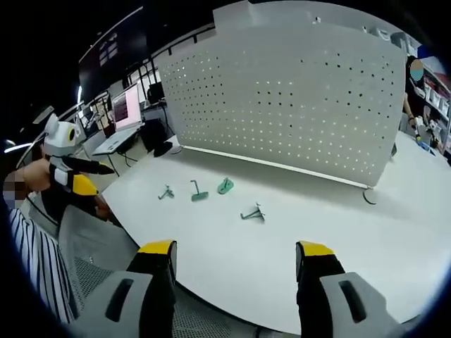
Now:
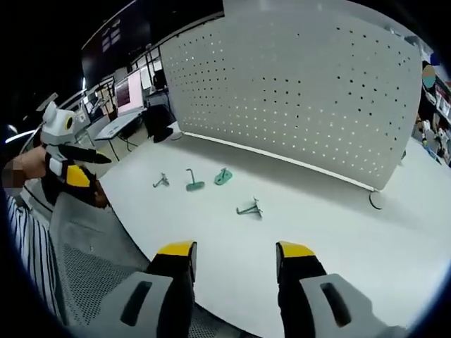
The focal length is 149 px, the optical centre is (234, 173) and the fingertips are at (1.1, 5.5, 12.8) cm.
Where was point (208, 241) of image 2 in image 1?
[216, 245]
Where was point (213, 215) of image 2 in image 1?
[219, 221]
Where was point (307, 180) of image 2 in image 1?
[305, 184]
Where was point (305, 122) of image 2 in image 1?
[298, 130]
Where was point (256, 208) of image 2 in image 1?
[259, 212]
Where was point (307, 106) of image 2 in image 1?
[299, 116]
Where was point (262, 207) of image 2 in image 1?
[264, 211]
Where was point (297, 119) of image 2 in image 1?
[290, 128]
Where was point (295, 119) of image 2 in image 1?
[289, 128]
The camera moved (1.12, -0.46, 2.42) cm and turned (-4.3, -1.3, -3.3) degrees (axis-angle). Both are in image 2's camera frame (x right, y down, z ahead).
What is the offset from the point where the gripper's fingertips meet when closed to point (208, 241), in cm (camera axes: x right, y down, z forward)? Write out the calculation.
Same point in image 1: (216, 245)
Lens distortion: too large to triangulate
Depth by eye: about 23.9 cm
Right of the camera: about -4.6 cm
Down from the camera: about 11.9 cm
From the fingertips = (right, down, depth) - fingertips = (-4.6, 11.9, 23.9) - (1.1, 5.5, 12.8) = (-5.7, 6.4, 11.1) cm
Would the fingertips close on that exact spot? no
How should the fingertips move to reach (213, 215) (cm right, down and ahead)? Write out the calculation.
Same point in image 1: (219, 221)
Lens distortion: small
Corrected for the turn = (219, 221) rotated by (4.3, 1.3, 3.3) degrees = (220, 208)
Parallax in x = 220 - 213 = 7 px, too small to triangulate
Depth by eye: about 27.9 cm
Right of the camera: about -4.1 cm
Down from the camera: about 8.1 cm
From the fingertips = (right, down, depth) - fingertips = (-4.1, 8.1, 27.9) - (1.1, 5.5, 12.8) = (-5.2, 2.6, 15.1) cm
Would the fingertips close on that exact spot? no
